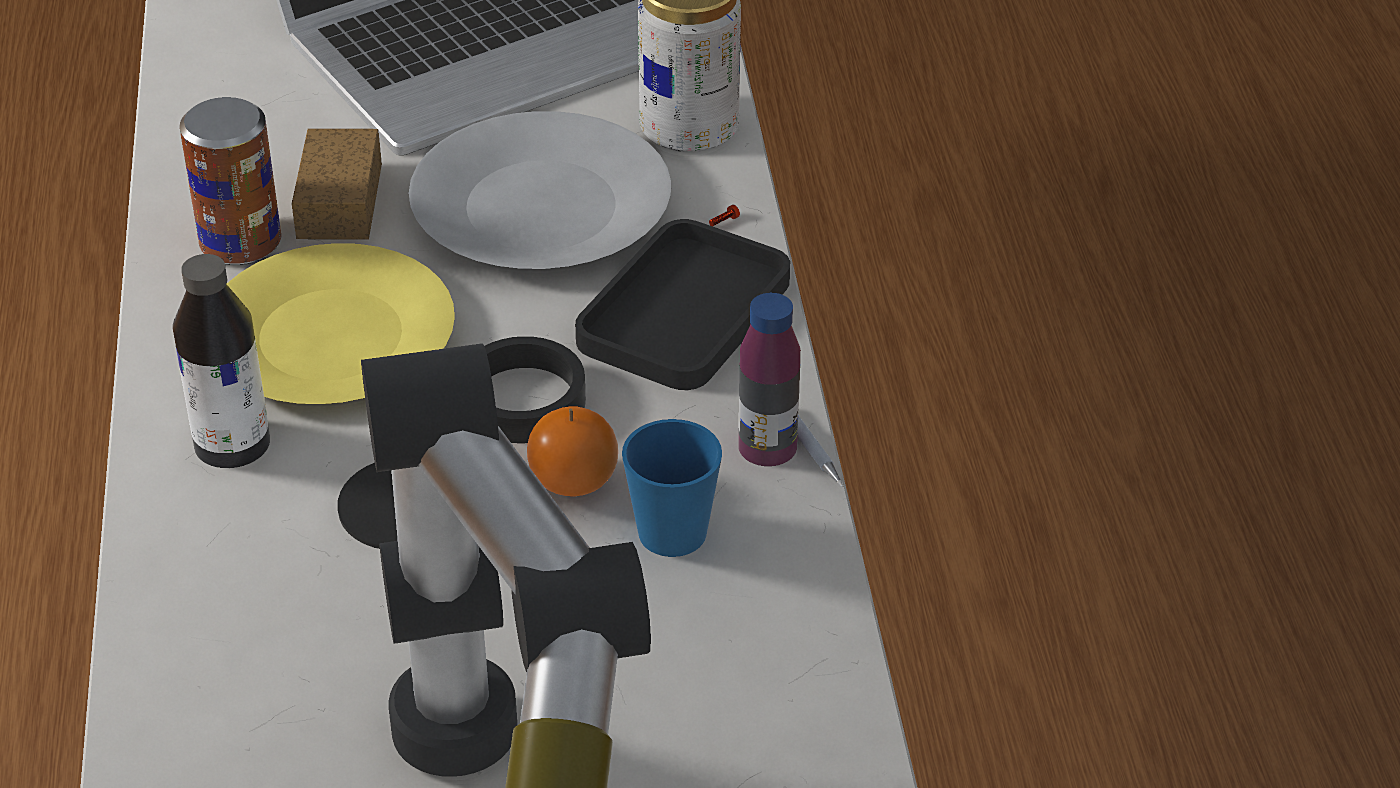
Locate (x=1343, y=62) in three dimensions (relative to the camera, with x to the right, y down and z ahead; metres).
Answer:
(0.915, -0.471, 3.546)

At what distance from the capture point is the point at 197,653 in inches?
66.06

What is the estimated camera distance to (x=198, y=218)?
6.461 ft

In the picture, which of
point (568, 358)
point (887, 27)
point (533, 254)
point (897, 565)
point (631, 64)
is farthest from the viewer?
point (887, 27)

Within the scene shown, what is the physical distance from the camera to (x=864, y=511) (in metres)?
2.860

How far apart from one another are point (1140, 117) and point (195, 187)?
5.956ft

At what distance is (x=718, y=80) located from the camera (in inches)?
81.09

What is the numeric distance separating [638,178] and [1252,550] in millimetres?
1075

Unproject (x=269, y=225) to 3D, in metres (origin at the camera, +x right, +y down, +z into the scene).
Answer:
(-0.342, -0.134, 1.980)

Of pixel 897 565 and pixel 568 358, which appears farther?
pixel 897 565

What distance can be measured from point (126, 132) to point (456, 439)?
2.195 metres

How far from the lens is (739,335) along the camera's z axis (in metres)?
1.911

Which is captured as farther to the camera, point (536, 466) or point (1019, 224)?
point (1019, 224)

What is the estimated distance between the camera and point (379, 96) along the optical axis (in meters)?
2.145

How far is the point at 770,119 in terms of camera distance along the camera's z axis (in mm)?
3438

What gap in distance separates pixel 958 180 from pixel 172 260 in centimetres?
155.4

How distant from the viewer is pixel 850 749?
5.304 feet
